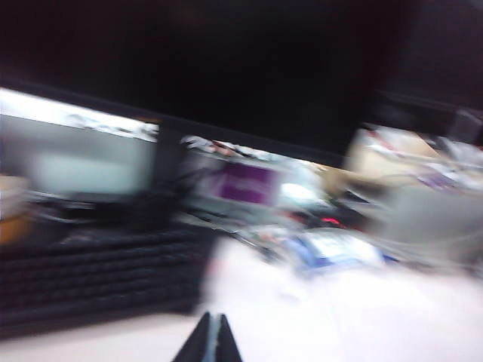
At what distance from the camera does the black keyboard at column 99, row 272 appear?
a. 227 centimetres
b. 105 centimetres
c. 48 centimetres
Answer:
c. 48 centimetres
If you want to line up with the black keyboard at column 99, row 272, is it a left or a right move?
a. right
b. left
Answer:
b. left
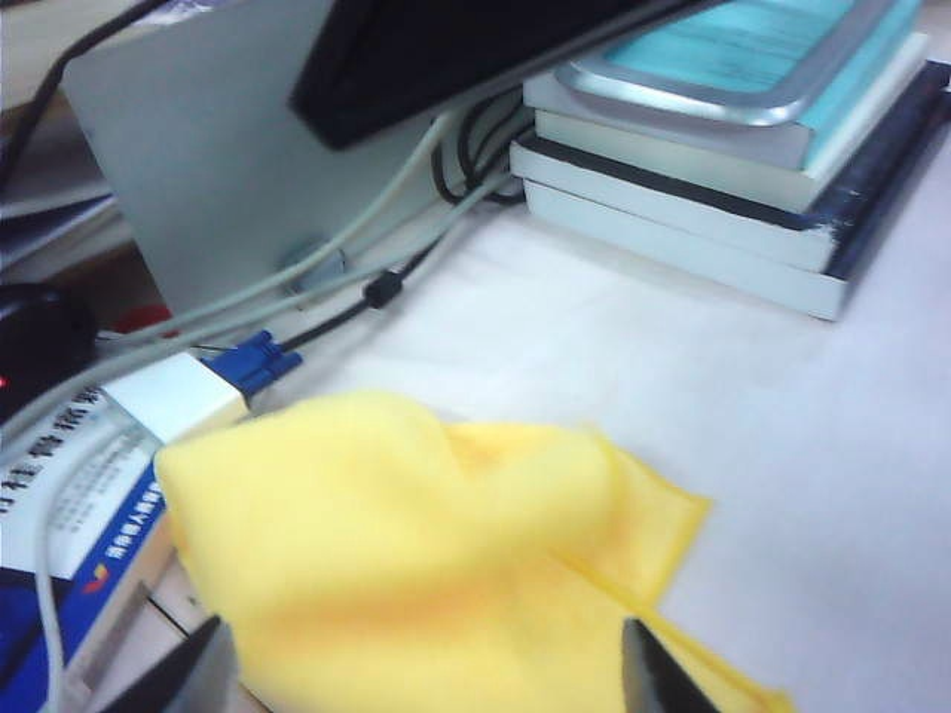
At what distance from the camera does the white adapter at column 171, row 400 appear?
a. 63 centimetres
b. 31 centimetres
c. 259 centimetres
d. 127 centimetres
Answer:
b. 31 centimetres
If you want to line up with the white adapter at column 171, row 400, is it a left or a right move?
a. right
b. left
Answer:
b. left
